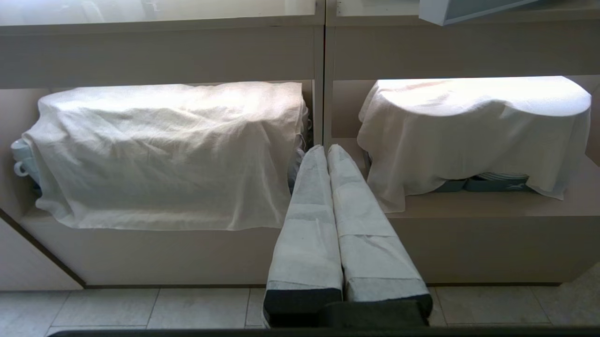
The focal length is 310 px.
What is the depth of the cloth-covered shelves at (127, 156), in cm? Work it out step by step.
Real size ≈ 69.4 cm
Edge pixels: (33, 156), (293, 156)
Size in the image = 293 - 33 = 260 px
Depth = focal length × real size / size in the image = 310 × 69.4 / 260 = 82.7 cm
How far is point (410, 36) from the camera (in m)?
0.479
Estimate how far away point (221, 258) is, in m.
0.969
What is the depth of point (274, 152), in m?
0.789
